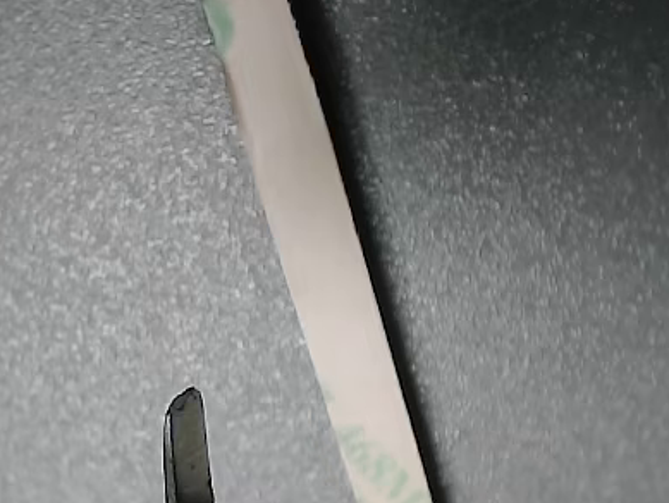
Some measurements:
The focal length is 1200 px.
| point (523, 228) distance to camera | 16.4 cm |
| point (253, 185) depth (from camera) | 16.3 cm |
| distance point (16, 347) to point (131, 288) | 2.2 cm |
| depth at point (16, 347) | 17.7 cm |
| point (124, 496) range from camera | 18.7 cm |
